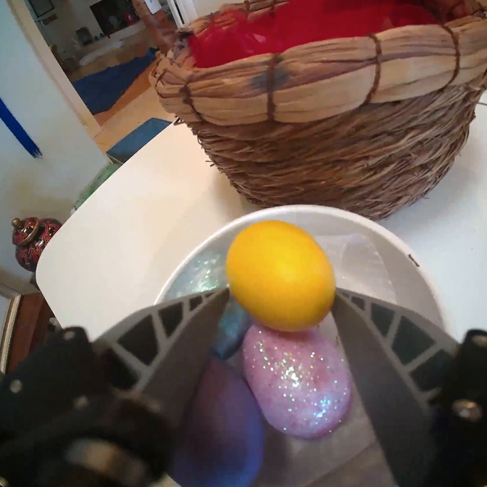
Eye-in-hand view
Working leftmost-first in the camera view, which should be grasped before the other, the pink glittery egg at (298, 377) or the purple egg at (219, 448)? The purple egg
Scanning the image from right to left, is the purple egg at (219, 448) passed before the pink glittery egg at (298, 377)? No
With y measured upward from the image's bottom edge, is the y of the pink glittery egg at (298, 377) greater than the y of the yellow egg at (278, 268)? No
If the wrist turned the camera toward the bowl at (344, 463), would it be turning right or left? Right
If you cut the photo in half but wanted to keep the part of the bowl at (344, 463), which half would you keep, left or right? Right
